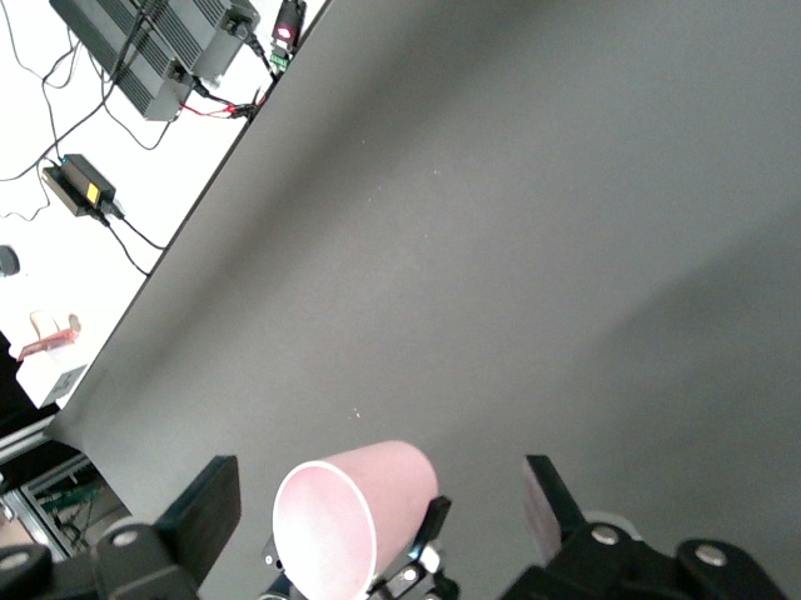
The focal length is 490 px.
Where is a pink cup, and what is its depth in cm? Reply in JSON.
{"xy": [348, 509], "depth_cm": 31.1}
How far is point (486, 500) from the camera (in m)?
0.707
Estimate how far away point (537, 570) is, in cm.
8.7
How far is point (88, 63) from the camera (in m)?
0.804
